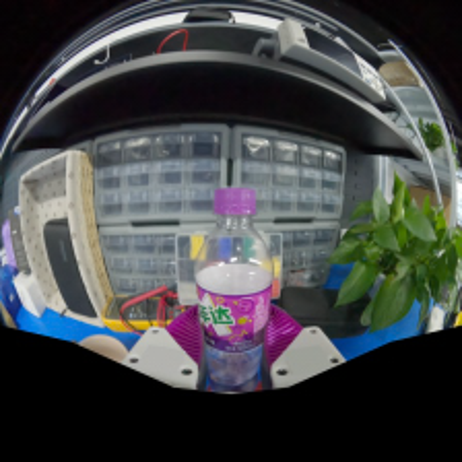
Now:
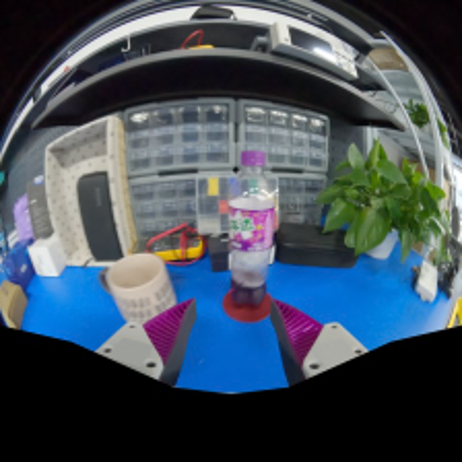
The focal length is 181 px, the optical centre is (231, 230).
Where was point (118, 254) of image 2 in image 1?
[92, 313]
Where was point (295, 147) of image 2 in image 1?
[305, 190]
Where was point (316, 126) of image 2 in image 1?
[331, 162]
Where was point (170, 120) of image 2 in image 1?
[145, 154]
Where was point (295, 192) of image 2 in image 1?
[302, 246]
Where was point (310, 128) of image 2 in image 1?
[323, 165]
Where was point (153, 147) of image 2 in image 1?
[125, 189]
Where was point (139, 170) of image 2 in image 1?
[109, 217]
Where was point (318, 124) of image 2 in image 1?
[333, 159]
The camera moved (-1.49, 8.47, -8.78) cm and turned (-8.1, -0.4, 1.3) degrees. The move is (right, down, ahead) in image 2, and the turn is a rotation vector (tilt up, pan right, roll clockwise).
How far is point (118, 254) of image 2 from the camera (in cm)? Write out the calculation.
Match in image 1: (92, 313)
Lens distortion: too large to triangulate
Estimated depth ≈ 37.1 cm
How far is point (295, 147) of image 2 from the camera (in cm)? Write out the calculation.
Match in image 1: (305, 190)
Lens distortion: too large to triangulate
Estimated depth ≈ 42.6 cm
